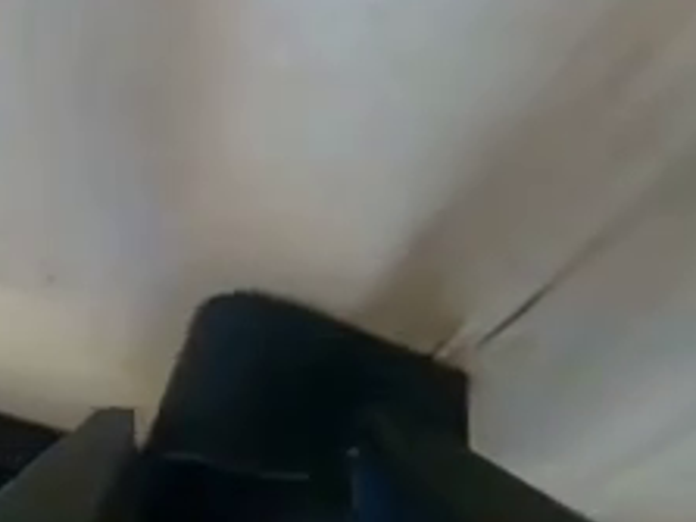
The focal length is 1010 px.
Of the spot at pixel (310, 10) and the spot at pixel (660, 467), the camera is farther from the spot at pixel (660, 467).
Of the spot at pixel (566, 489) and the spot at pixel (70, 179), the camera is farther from the spot at pixel (566, 489).
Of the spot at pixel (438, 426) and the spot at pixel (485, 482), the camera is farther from the spot at pixel (438, 426).
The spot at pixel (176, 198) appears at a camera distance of 3.9 inches.
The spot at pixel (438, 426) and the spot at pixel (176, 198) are 1.6 inches apart.
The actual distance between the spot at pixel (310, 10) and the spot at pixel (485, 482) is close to 1.6 inches.
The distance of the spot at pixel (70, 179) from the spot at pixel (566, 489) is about 3.3 inches.
